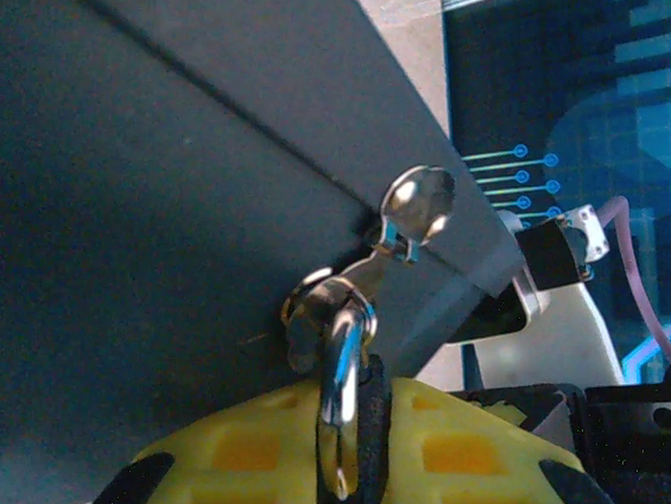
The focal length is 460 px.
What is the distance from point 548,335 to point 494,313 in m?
0.02

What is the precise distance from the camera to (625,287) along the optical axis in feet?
1.93

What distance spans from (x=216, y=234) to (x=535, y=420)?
0.10m

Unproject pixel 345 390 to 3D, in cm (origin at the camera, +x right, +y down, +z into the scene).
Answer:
(0.1, 1.8, 6.1)

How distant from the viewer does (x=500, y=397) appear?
148 mm

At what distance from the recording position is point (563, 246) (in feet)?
0.52

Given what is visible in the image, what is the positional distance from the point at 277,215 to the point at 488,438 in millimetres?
46

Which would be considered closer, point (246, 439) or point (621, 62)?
point (246, 439)

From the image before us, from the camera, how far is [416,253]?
3.22 inches

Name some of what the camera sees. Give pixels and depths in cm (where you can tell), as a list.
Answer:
- hasp (418,202)
- padlock (343,369): 6.3 cm
- dark tin box (145,191)

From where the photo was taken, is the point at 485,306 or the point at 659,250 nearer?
the point at 485,306

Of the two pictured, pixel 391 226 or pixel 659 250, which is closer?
pixel 391 226

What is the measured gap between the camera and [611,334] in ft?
1.95

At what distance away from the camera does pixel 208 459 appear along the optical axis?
0.212 feet

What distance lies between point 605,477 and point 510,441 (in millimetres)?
96

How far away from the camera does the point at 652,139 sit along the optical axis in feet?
1.88

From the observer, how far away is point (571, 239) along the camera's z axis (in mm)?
160

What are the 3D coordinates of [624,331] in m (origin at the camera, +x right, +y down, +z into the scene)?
(0.374, 0.102, 0.587)
